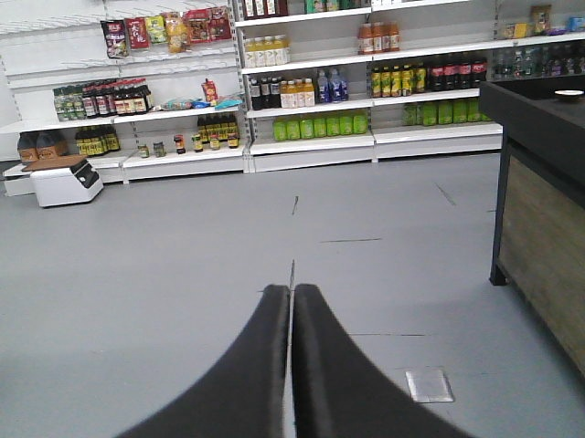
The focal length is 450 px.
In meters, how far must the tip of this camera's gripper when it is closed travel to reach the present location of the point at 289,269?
1.889

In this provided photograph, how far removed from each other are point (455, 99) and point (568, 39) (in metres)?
0.764

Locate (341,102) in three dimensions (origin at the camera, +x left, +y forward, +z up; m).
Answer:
(-0.366, 3.230, 0.743)

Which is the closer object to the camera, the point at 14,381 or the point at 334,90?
the point at 14,381

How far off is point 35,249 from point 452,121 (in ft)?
9.394

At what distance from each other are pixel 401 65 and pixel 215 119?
144.4 centimetres

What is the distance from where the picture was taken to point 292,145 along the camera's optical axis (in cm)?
331.6

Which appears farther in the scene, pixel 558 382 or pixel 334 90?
pixel 334 90

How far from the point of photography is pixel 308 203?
2669mm

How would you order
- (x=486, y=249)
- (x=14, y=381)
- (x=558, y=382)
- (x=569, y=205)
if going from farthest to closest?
1. (x=486, y=249)
2. (x=14, y=381)
3. (x=558, y=382)
4. (x=569, y=205)

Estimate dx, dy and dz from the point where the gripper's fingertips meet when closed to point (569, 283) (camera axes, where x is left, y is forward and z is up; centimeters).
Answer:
(-72.2, 105.4, -16.9)

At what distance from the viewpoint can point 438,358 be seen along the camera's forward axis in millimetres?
1415

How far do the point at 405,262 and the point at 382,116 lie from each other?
183.0 cm

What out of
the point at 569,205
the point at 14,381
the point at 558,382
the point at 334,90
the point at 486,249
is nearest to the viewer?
the point at 569,205

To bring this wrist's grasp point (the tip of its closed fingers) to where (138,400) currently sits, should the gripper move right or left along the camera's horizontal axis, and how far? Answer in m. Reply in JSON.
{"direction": "left", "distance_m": 0.460}

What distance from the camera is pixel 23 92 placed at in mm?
3585

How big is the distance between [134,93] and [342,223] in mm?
1892

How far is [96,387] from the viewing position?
1.452 meters

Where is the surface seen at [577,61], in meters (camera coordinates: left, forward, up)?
(-1.922, 3.040, 0.973)

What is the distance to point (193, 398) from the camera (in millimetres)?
68

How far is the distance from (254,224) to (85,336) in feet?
3.391

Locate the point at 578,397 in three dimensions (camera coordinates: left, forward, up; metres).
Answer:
(-0.779, 1.228, -0.518)

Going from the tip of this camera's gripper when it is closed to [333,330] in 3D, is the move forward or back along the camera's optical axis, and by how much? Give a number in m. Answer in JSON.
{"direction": "back", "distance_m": 0.029}

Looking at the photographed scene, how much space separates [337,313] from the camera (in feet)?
5.487

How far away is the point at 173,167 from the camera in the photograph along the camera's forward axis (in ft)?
10.920

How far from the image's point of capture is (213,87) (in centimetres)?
345.1

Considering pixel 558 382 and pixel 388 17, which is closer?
pixel 558 382
